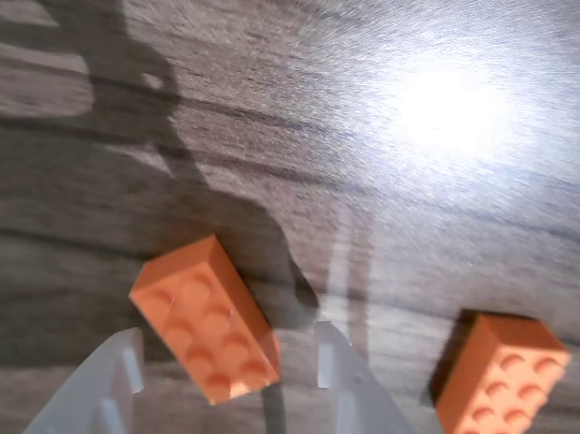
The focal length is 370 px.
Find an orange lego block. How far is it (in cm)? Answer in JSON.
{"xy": [188, 291], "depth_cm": 6.7}
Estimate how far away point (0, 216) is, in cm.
7.2
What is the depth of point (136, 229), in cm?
7.4
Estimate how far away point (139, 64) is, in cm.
6.2
